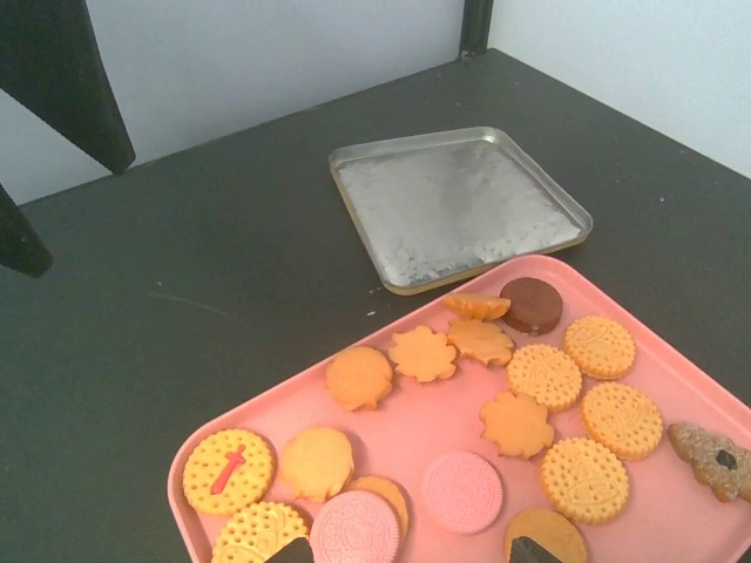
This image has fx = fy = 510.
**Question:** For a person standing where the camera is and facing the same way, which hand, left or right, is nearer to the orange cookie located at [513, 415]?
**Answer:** right

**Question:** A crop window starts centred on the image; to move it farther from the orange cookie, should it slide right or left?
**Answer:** left

